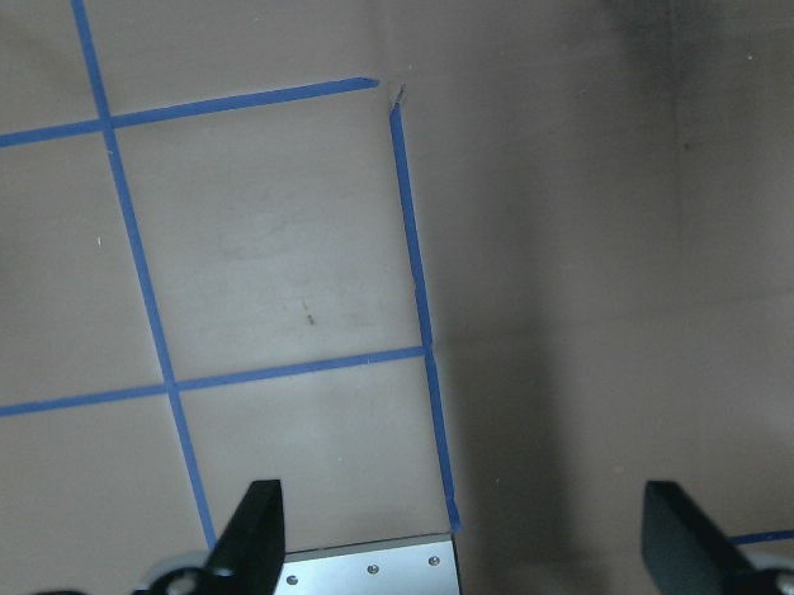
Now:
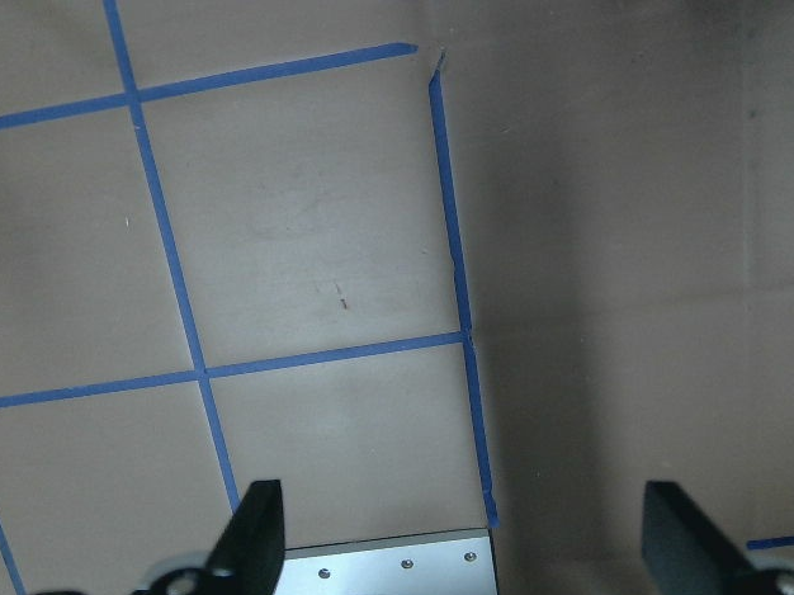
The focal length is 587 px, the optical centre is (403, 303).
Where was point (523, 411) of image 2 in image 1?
[481, 421]
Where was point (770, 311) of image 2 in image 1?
[707, 325]
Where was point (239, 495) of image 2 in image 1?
[209, 504]
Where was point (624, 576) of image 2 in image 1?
[578, 577]
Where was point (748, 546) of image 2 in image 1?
hidden
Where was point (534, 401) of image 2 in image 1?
[491, 411]
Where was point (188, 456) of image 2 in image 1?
[158, 468]
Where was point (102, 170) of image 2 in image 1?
[76, 192]
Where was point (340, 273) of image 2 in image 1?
[307, 291]
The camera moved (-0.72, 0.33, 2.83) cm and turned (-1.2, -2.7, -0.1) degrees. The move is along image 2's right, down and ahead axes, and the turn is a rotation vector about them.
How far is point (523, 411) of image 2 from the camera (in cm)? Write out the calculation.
Same point in image 1: (481, 421)
Lens distortion: small
Corrected for the turn = (481, 421) rotated by (1.2, 2.7, 0.1) degrees = (509, 409)
Parallax in x = 509 - 523 = -14 px
Pixels from centre = 509 - 403 = 106 px
Depth = (focal length · move right - pixels from centre · move ahead) / parallax = (587 · (-0.72) - 106 · 2.83) / (-14) = (-422.64 - 299.98) / (-14) = -722.62 / (-14) = 51.6 cm
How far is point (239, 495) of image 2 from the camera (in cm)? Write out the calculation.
Same point in image 1: (209, 504)
Lens distortion: small
Corrected for the turn = (209, 504) rotated by (1.2, 2.7, 0.1) degrees = (240, 487)
Parallax in y = 487 - 495 = -8 px, too small to triangulate
Depth by eye ≈ 54.1 cm
